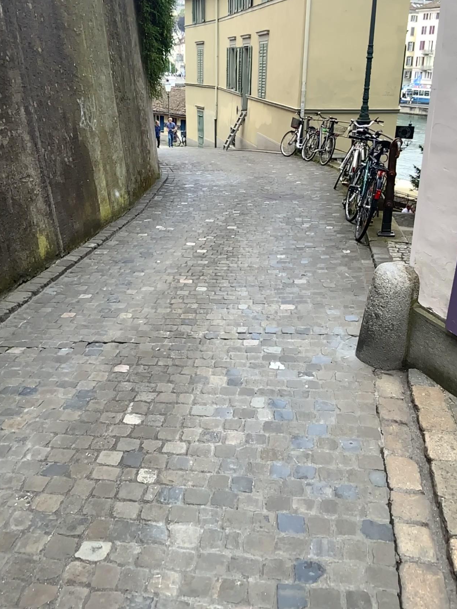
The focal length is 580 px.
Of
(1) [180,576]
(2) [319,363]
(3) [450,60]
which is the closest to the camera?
(1) [180,576]

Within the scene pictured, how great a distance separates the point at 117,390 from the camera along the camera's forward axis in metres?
3.00

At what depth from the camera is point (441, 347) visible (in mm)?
2894

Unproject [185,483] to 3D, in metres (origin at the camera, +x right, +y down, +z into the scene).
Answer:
(-0.17, 0.70, 2.30)

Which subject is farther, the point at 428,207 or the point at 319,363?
the point at 319,363

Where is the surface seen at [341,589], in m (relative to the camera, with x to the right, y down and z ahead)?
(0.35, 0.88, 1.83)

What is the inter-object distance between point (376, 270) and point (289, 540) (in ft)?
5.45

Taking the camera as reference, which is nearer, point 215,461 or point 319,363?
point 215,461

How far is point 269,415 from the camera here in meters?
2.77

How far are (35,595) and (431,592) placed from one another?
1208 mm

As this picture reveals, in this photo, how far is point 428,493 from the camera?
86.8 inches

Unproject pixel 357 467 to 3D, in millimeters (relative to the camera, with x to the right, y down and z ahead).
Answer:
(525, 661, 2395)

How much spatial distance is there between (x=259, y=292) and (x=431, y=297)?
1660mm

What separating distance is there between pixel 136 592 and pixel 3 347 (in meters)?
2.15

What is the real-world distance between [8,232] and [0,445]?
2181mm

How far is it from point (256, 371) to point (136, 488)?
1.10 metres

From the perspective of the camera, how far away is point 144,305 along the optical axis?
13.6 ft

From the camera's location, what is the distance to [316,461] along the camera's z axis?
7.96 feet

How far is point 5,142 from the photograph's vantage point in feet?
14.0

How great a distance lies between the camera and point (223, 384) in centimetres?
305

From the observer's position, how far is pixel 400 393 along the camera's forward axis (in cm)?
294

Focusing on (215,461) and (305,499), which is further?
(215,461)

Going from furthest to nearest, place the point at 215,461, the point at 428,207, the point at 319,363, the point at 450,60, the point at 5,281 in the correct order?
the point at 5,281 → the point at 319,363 → the point at 428,207 → the point at 450,60 → the point at 215,461
